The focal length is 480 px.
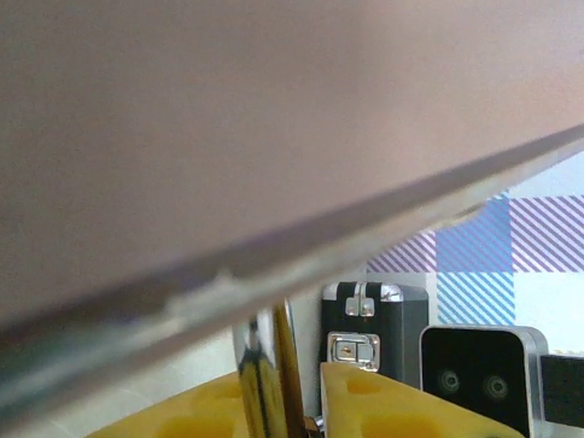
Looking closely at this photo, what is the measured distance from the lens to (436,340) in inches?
7.35

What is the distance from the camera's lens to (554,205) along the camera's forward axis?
55.4 centimetres

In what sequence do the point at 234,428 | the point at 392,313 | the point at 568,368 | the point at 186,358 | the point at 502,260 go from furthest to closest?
1. the point at 502,260
2. the point at 392,313
3. the point at 186,358
4. the point at 568,368
5. the point at 234,428

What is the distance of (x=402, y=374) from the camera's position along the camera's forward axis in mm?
357

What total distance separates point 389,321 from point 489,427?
0.30m

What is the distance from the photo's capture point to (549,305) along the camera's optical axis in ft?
1.79

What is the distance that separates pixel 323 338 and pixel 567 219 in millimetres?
353

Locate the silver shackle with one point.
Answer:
[264,397]

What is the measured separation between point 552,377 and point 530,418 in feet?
0.06

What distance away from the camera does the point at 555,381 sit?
0.17 m

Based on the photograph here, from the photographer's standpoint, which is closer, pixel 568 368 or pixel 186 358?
pixel 568 368

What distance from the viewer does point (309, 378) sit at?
35.9 cm

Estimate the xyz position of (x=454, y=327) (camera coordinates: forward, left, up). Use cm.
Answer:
(18.5, -6.3, -4.2)

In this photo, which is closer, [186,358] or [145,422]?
[145,422]

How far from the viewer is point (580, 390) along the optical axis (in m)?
0.16

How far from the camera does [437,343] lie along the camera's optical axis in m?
0.19

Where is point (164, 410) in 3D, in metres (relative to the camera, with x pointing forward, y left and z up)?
(0.072, 0.019, -0.029)

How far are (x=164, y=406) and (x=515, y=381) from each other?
0.14 meters
